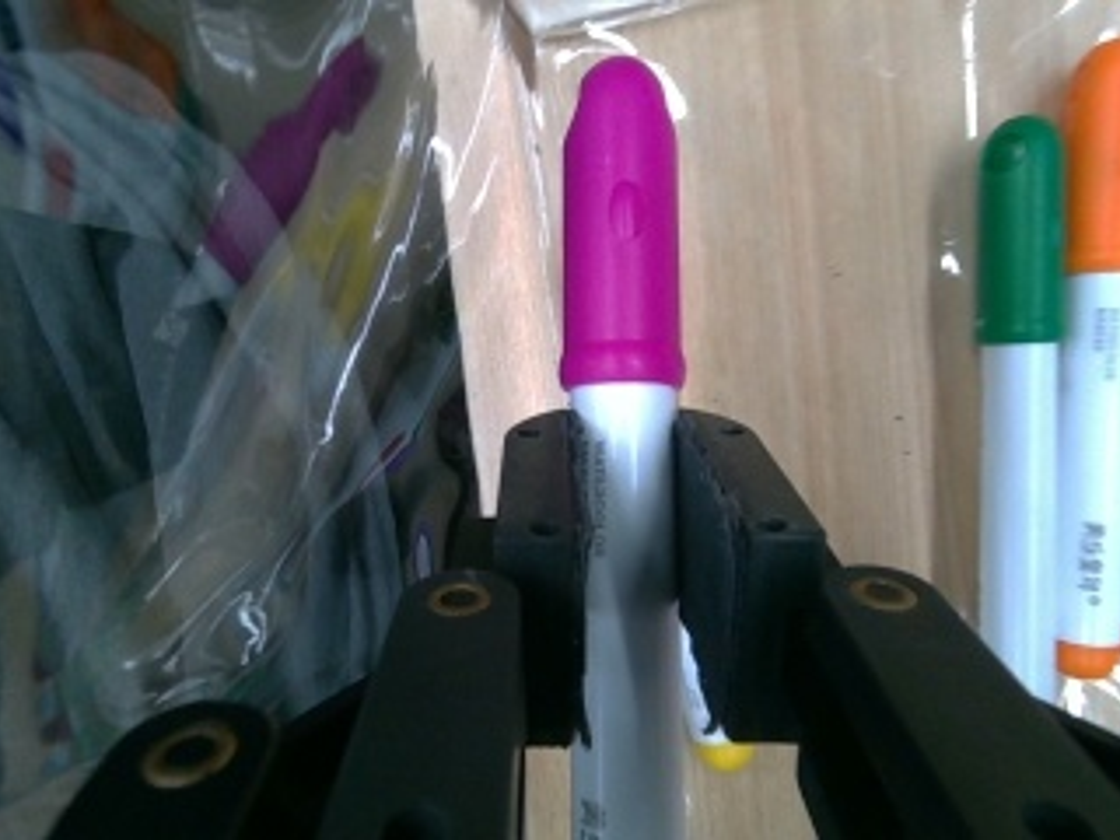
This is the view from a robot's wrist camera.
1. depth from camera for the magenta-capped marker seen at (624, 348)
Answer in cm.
11.0 centimetres.
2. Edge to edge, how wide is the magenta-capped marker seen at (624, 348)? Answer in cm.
1.8 centimetres.
